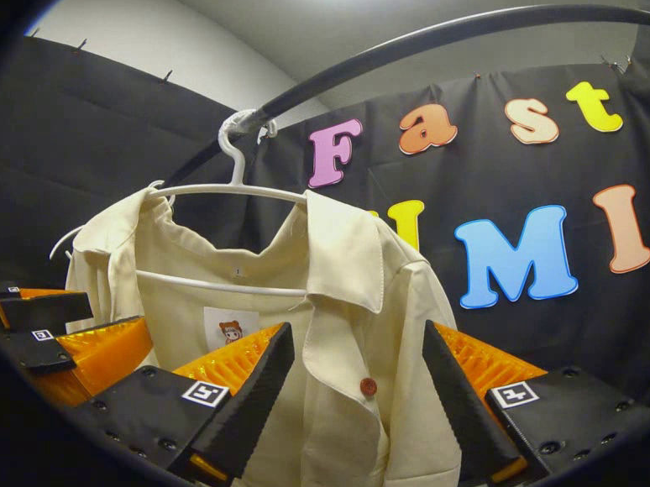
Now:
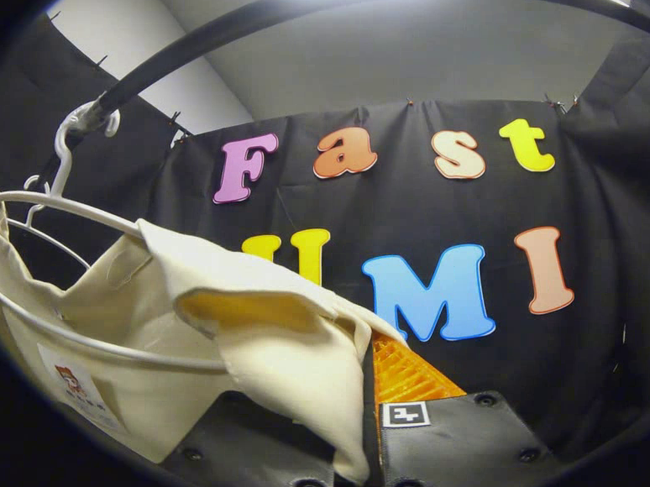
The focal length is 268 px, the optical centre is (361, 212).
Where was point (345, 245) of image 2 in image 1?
[438, 213]
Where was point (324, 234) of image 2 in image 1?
[418, 205]
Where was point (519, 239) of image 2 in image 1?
[597, 198]
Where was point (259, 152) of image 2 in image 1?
[345, 137]
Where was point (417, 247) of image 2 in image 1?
[504, 210]
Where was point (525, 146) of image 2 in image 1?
[592, 108]
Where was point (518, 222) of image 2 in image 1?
[596, 182]
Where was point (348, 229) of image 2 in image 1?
[439, 199]
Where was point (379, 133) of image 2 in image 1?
[454, 107]
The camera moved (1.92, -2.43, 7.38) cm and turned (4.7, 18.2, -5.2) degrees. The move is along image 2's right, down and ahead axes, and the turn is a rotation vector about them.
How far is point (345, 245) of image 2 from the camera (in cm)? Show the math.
In image 1: (438, 213)
Lens distortion: small
With the camera's turn undone = (438, 213) rotated by (-4.7, -18.2, 5.2) degrees = (350, 238)
Disparity in y = 238 - 245 = -7 px, too small to triangulate
Estimated depth ≈ 75.5 cm
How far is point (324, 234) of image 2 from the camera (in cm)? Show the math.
In image 1: (418, 205)
Lens distortion: small
With the camera's turn undone = (418, 205) rotated by (-4.7, -18.2, 5.2) degrees = (331, 228)
Disparity in x = 331 - 324 = 7 px, too small to triangulate
Estimated depth ≈ 78.2 cm
